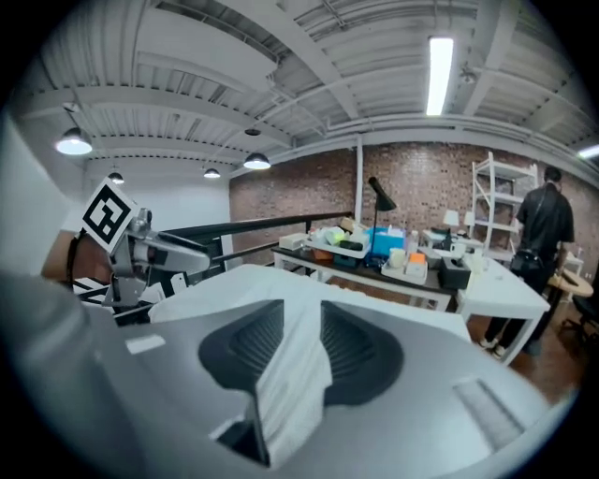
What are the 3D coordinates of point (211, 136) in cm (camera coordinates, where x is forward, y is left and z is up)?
(291.0, 234.8, 255.6)

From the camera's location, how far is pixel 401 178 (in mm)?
2172

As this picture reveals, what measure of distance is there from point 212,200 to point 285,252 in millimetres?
5858

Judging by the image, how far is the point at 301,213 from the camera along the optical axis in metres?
3.677

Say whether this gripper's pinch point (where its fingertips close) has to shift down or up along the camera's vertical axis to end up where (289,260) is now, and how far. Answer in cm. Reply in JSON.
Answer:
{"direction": "down", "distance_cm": 15.0}

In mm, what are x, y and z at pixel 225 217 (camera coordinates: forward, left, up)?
(5970, 3479, 716)

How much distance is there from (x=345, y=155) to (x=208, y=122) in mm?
3128

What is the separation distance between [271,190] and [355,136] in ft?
9.169

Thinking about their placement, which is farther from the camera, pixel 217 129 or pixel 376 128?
pixel 217 129

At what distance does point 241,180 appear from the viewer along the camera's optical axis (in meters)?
5.291

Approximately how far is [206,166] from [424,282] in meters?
6.842

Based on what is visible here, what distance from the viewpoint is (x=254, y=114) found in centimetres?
227.4

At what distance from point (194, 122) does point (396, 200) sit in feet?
14.622

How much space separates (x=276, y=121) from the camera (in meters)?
2.615

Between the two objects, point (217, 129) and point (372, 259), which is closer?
point (372, 259)

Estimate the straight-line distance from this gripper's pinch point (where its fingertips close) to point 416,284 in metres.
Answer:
0.712

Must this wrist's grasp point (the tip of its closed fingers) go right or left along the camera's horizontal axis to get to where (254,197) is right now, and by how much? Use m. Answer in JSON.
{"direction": "left", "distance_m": 1.701}

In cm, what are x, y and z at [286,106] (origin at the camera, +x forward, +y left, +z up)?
(161.5, 20.7, 182.5)

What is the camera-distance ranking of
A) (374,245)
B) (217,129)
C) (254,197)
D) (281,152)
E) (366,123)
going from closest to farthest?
1. (374,245)
2. (366,123)
3. (217,129)
4. (281,152)
5. (254,197)

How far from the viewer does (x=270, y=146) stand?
396.1 cm

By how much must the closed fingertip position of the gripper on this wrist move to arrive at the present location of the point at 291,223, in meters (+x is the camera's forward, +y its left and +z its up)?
(1.279, 0.089, 0.153)

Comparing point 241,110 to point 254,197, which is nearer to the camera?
point 241,110

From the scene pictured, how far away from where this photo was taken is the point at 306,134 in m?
3.213

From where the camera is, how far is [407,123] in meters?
1.647

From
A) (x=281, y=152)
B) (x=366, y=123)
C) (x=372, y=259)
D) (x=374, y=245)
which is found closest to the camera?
(x=372, y=259)

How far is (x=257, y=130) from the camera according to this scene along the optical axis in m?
2.108

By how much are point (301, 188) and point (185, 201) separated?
14.701 feet
